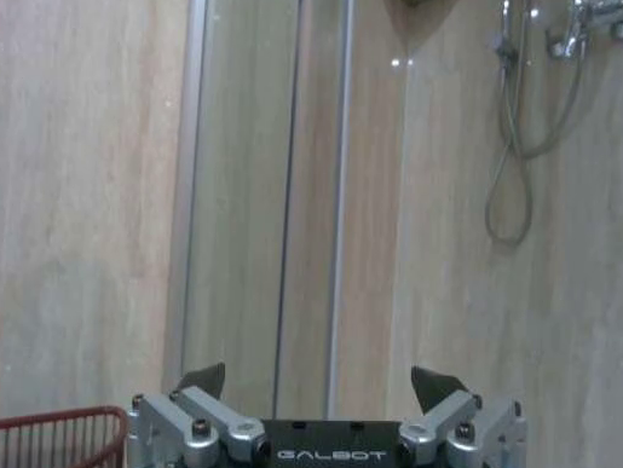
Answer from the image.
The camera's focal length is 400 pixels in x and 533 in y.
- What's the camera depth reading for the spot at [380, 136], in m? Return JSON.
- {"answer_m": 1.40}
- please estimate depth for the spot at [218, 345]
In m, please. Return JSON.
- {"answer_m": 0.78}
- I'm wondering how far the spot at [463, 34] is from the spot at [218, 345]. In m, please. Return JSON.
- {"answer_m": 1.12}
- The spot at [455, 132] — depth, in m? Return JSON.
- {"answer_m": 1.33}
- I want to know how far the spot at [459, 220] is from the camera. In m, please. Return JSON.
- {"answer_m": 1.29}
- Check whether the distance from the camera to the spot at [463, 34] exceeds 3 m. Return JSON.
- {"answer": false}
